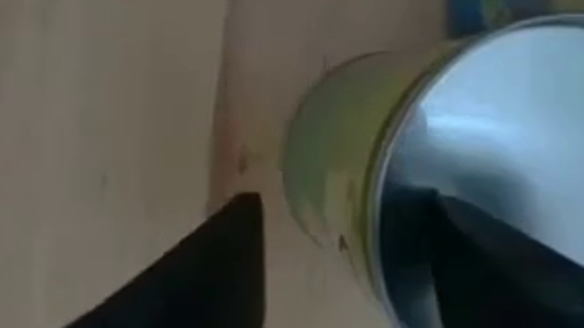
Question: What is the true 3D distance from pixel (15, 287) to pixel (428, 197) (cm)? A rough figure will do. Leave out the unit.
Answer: 13

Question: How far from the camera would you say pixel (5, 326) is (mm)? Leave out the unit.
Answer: 191

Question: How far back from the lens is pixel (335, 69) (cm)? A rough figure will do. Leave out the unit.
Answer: 20

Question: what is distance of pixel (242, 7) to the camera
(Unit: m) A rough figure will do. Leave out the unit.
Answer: 0.19

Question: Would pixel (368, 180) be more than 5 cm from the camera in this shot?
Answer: yep

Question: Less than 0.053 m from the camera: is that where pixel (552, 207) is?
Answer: nope

